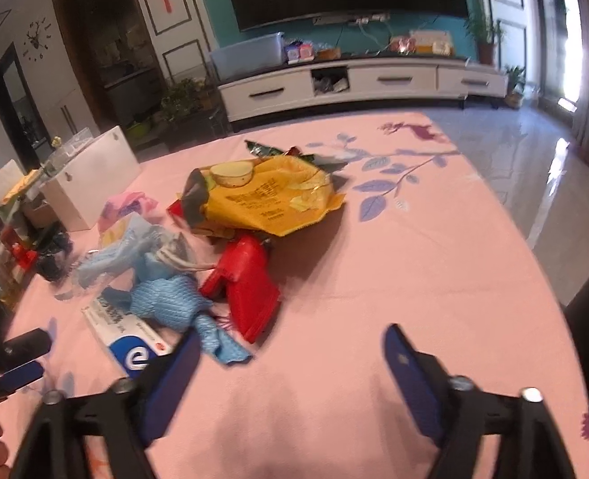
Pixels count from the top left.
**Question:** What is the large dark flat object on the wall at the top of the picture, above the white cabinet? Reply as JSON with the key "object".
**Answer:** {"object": "television"}

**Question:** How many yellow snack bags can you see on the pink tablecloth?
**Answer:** One

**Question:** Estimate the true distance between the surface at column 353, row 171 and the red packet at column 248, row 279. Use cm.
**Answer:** Straight line: 20.8 cm.

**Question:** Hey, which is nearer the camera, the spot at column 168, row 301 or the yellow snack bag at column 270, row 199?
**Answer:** It looks like the spot at column 168, row 301 is nearer.

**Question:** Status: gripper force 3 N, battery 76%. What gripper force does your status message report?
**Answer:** My status message reports a gripper force of 3 N.

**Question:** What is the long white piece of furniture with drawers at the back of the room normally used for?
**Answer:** Storing things

